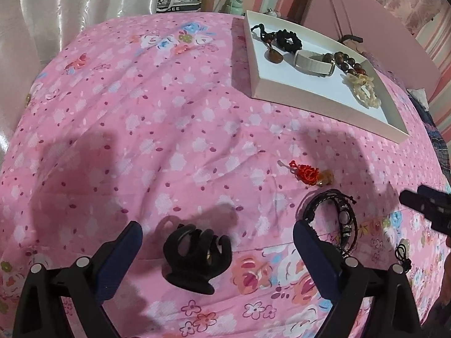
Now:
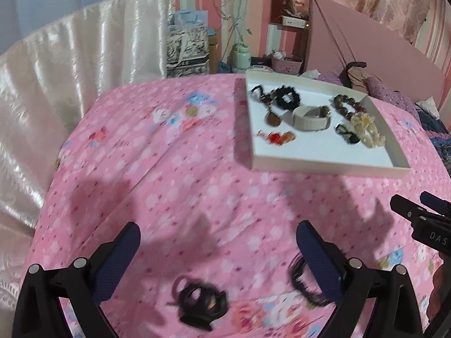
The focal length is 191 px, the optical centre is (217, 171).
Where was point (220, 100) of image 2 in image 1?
[217, 32]
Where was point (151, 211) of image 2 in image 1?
[132, 135]
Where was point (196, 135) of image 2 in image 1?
[191, 56]
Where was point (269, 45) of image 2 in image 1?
[265, 4]
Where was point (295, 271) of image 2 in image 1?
[305, 215]
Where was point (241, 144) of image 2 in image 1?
[240, 72]
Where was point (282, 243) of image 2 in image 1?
[289, 181]
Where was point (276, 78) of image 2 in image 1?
[276, 22]
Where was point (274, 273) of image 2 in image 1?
[282, 216]
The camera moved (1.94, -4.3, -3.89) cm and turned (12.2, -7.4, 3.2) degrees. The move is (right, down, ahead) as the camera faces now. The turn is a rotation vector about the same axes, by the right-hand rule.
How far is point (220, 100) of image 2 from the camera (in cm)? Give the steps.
Same point in image 1: (217, 32)
Lens distortion: too large to triangulate
Depth by eye ≈ 34.7 cm
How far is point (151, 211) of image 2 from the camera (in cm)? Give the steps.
Same point in image 1: (132, 135)
Lens distortion: too large to triangulate
Depth by eye ≈ 22.2 cm
